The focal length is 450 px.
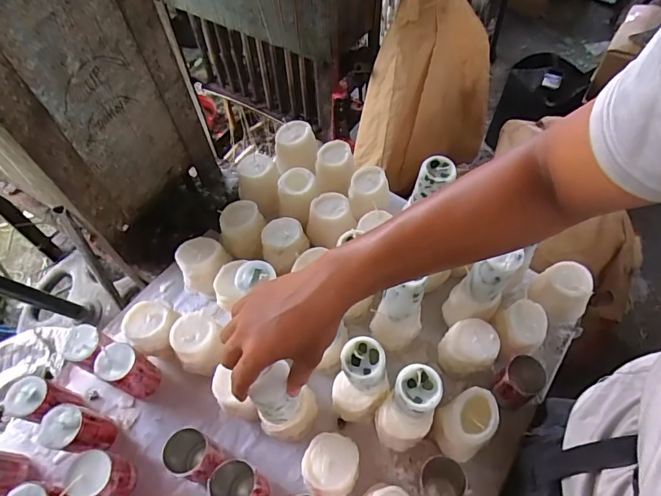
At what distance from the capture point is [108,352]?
1.996 ft

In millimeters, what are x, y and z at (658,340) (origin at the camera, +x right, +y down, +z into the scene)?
(1086, 304, 1421)

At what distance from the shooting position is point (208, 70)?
4.673 feet

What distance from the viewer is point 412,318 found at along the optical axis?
1.958 ft

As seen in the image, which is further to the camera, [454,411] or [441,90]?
[441,90]

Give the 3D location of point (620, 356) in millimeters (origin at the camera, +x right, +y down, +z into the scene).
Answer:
(949, 354, 1415)

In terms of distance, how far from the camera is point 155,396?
2.204 feet

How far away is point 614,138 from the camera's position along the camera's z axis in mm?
293

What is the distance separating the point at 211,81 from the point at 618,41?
4.767 feet

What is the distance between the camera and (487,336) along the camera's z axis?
594 mm

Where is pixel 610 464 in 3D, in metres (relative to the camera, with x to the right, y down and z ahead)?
(0.240, 0.185, 0.370)

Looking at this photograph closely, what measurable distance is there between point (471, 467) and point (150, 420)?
1.504 feet

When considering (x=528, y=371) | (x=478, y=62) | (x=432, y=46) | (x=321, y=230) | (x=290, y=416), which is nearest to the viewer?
(x=290, y=416)

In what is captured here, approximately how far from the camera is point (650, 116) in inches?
10.24

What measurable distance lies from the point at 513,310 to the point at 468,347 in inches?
3.58

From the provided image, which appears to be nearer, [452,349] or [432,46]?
[452,349]

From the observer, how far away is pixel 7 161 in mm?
677

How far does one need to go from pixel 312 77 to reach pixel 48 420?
964 mm

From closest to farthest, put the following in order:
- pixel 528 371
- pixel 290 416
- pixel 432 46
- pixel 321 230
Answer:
pixel 290 416
pixel 528 371
pixel 321 230
pixel 432 46

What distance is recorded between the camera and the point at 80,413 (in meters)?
0.574

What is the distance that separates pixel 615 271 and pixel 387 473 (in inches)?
27.84

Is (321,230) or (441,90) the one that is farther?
(441,90)

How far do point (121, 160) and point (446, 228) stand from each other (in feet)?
1.693
